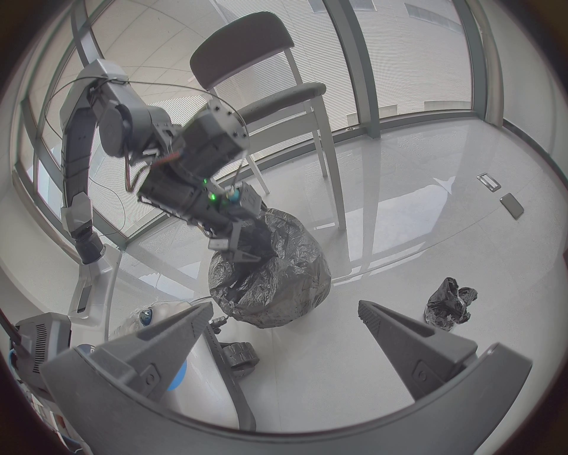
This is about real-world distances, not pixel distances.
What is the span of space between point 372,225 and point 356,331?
34.3 cm

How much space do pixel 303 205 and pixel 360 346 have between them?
56.5cm

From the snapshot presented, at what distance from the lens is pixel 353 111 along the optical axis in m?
0.855

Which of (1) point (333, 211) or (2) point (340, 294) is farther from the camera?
(1) point (333, 211)

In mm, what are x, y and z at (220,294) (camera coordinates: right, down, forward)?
(-114, 122, 258)

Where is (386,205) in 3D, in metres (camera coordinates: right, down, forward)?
(0.401, -0.084, 0.512)

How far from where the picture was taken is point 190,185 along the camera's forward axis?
0.517ft

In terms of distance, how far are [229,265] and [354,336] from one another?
0.352 metres

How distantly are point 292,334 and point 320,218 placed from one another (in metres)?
0.422

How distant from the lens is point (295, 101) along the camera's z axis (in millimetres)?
235

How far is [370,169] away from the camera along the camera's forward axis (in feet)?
2.194

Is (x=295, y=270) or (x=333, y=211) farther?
(x=333, y=211)

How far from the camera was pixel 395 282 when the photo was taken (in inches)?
13.70

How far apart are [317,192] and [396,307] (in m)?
0.560

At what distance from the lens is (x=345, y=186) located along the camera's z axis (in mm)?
665

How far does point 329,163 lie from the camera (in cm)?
34.8

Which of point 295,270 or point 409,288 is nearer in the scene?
point 295,270

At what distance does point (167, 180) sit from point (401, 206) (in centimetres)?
67.2

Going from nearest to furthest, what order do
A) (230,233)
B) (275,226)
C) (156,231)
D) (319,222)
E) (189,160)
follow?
(189,160) → (230,233) → (275,226) → (319,222) → (156,231)

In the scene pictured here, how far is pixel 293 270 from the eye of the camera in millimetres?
227

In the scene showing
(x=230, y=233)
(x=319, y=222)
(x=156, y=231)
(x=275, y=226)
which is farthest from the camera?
(x=156, y=231)

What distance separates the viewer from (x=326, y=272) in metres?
0.270

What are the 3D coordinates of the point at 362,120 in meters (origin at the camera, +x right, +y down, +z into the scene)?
(0.560, -0.740, 0.847)
